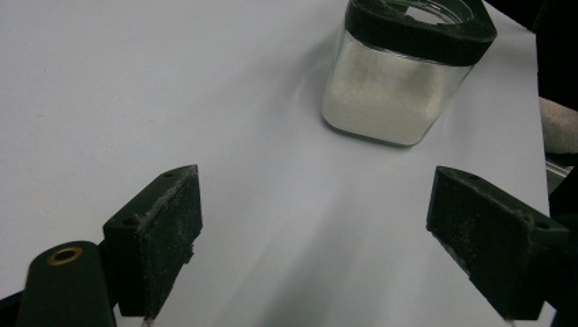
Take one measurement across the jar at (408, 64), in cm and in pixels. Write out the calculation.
Real size ≈ 6.8 cm
Opposite edges: (340, 47), (463, 79)
Size in pixels = √((463 − 340)² + (79 − 47)²) = 127 px
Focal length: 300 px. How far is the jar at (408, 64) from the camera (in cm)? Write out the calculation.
Depth = focal length × real size ÷ size in pixels = 300 × 6.8 ÷ 127 = 16.1 cm
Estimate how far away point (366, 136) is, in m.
0.204
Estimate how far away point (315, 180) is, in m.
0.176
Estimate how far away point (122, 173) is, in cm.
16.5
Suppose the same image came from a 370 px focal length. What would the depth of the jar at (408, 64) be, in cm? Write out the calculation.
Depth = focal length × real size ÷ size in pixels = 370 × 6.8 ÷ 127 = 19.8 cm
